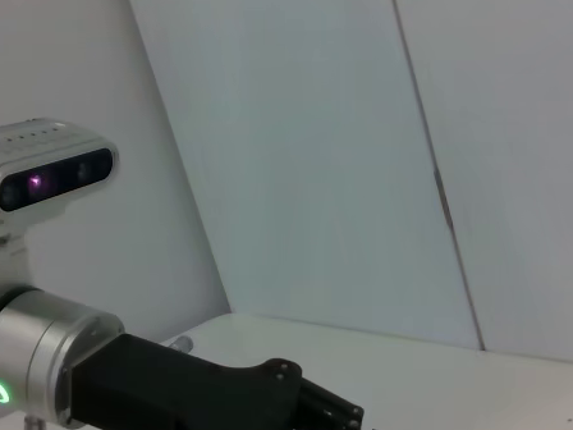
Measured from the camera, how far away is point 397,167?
65.5cm

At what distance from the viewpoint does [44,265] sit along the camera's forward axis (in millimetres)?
867

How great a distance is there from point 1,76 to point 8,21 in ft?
0.195

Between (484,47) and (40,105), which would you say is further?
(40,105)

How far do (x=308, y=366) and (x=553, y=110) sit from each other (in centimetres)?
33.0

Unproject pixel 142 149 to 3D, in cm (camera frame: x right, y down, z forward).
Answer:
(-17.5, -8.0, 93.8)

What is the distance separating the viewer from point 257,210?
85.1 cm

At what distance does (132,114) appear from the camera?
0.930 m

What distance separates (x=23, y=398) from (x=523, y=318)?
38.8cm

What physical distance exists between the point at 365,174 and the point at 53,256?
0.391 m

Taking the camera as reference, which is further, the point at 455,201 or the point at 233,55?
the point at 233,55

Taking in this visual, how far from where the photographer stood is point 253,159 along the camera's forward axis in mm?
824

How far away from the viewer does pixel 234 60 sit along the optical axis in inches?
31.34

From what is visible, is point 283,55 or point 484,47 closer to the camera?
point 484,47

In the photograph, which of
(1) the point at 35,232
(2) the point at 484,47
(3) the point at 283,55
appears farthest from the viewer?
(1) the point at 35,232

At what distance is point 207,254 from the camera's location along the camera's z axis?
3.258 feet

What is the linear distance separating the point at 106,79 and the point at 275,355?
0.383 meters

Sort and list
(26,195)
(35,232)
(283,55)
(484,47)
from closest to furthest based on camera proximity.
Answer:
(26,195), (484,47), (283,55), (35,232)

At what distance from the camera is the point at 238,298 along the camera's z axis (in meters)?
0.956

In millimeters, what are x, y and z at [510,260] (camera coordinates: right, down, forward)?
(168, 34, 590)

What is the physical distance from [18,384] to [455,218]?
37.8 cm

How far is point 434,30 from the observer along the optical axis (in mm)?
584

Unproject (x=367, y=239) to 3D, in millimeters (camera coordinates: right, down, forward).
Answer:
(75, 23, 715)
